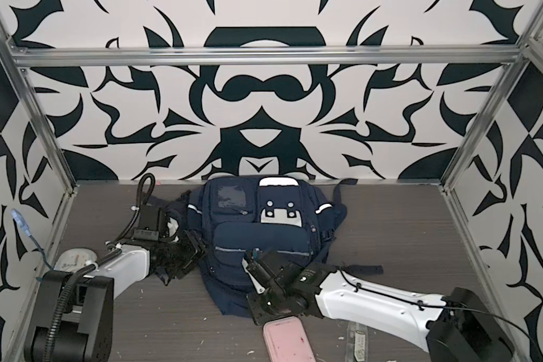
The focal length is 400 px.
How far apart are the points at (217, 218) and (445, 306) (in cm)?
66.9
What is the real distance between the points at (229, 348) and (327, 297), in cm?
38.3
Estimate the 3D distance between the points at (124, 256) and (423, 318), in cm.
45.2
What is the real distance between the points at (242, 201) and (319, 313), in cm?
54.4
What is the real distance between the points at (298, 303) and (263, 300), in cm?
15.3
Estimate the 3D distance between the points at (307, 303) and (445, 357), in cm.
21.9
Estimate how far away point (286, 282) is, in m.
0.693
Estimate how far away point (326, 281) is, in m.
0.627
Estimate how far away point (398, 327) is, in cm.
53.5
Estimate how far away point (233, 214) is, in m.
1.095
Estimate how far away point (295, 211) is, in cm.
110.9
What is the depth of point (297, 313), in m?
0.647
